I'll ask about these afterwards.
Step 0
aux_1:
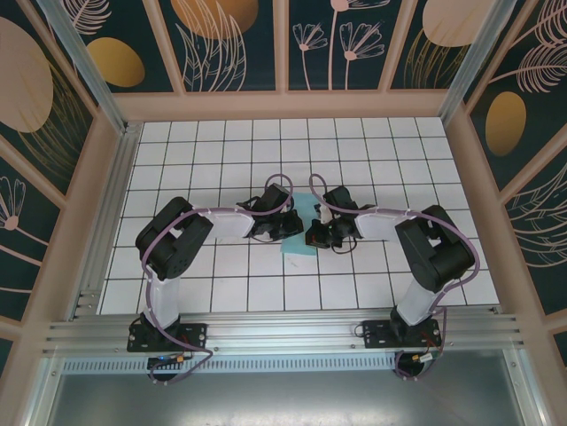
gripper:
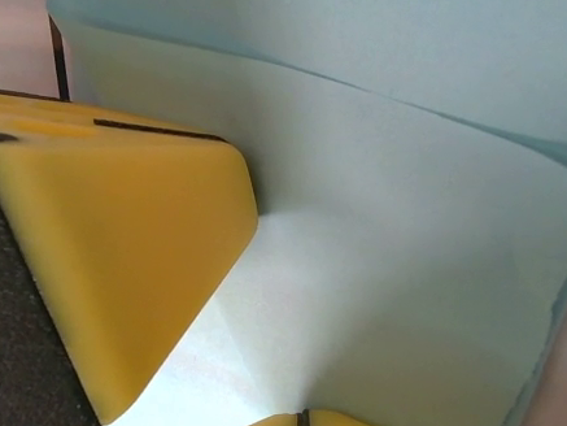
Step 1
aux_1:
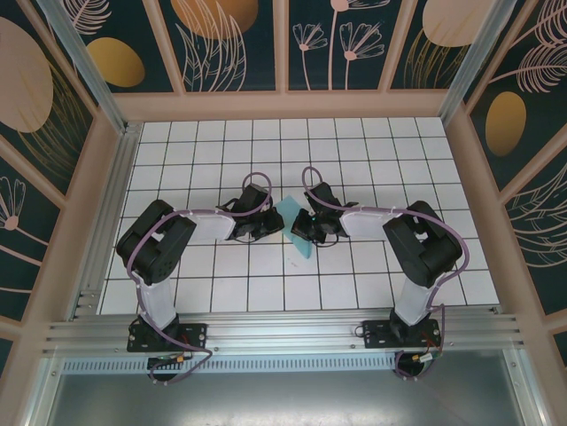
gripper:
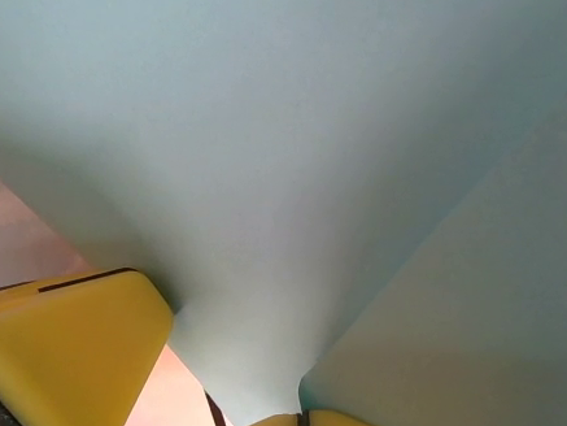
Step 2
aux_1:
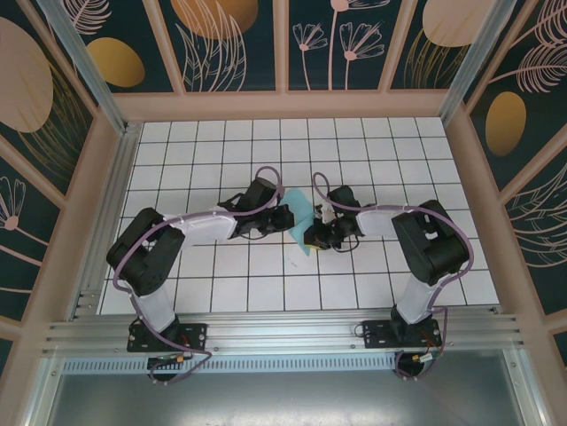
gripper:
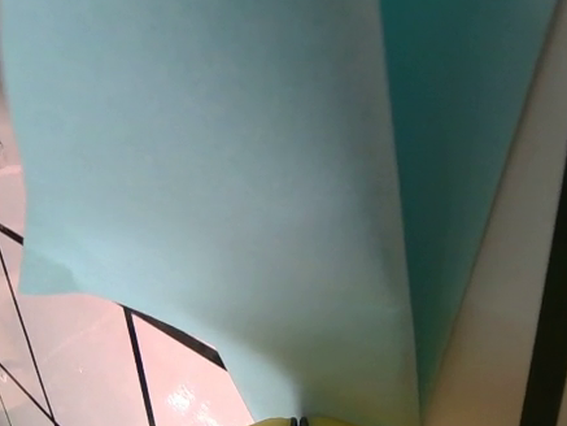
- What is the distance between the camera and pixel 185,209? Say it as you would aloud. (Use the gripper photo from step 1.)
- Eleven centimetres.
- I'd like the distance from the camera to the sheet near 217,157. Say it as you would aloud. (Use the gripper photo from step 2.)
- Eight centimetres.
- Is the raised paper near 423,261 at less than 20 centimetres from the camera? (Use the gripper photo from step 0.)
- Yes.
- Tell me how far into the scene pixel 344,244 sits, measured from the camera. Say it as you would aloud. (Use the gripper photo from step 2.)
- Seven centimetres.
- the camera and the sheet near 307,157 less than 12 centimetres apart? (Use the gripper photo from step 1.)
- Yes.
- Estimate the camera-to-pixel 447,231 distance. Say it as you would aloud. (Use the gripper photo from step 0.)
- Seven centimetres.
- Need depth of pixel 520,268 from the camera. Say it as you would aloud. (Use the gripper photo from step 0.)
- Six centimetres.
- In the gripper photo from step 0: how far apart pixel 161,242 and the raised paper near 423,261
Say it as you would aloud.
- Four centimetres.
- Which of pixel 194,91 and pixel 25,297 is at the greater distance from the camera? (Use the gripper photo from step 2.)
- Pixel 25,297.
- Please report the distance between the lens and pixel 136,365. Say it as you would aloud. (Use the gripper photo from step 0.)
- Six centimetres.
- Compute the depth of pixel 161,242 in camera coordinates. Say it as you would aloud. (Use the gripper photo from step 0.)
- Seven centimetres.
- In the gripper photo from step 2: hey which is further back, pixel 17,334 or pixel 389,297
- Pixel 17,334.
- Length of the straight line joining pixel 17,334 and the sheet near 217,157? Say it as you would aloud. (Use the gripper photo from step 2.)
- Nineteen centimetres.
